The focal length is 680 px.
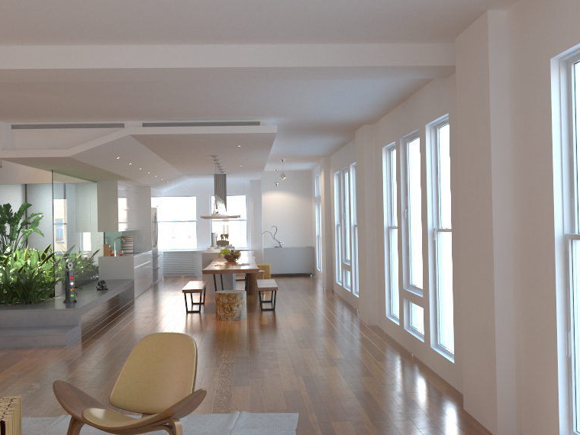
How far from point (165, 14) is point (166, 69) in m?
0.85

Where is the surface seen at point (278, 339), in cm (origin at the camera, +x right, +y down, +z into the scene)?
(-14, 148, 824)

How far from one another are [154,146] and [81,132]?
138cm

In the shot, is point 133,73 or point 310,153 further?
point 310,153

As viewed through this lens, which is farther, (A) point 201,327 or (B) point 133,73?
(A) point 201,327

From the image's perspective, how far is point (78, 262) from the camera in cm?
1143

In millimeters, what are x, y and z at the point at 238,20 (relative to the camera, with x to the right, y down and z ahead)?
(-347, -1323, 4545)

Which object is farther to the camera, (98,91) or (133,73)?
(98,91)

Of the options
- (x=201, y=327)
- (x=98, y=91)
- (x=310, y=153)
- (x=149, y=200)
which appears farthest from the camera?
(x=149, y=200)

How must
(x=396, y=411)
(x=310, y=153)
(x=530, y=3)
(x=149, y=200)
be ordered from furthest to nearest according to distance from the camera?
(x=149, y=200) → (x=310, y=153) → (x=396, y=411) → (x=530, y=3)

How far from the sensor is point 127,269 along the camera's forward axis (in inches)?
511

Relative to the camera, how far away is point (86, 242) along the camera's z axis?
12059mm

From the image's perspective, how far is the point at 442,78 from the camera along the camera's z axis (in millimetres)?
5743

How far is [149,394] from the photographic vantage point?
4.19m

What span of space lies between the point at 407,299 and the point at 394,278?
1031 mm

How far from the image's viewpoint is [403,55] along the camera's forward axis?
17.2 ft

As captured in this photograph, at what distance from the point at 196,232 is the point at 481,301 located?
14063 millimetres

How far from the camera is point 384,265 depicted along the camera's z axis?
858 centimetres

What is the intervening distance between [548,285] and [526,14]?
1647 millimetres

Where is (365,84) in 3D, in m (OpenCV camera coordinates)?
(0.70, -1.25, 6.34)

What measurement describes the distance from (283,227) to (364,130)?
345 inches

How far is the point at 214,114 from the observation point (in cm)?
798

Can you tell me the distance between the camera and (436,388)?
573cm
